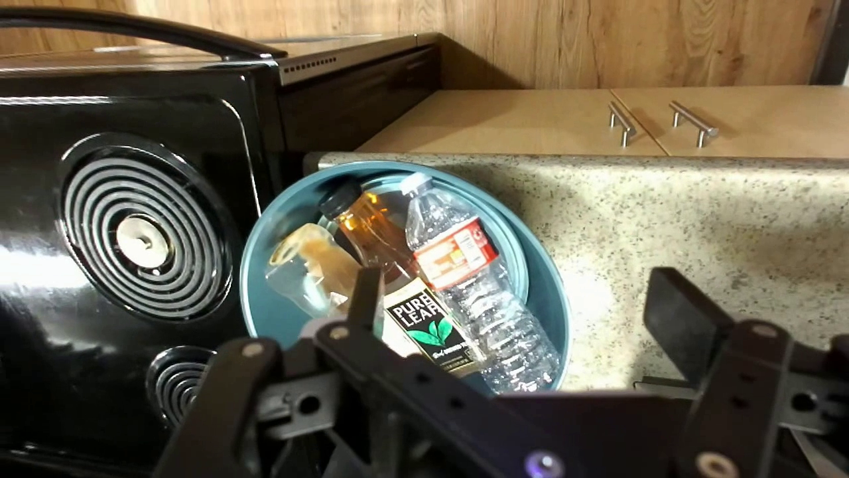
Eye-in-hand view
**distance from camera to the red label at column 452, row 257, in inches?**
about 15.0 inches

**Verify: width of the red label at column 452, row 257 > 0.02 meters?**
yep

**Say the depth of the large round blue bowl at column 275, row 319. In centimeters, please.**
about 46.8 centimeters

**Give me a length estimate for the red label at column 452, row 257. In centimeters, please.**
about 5.8 centimeters

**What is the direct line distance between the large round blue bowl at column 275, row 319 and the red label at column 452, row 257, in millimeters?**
about 197 millimeters

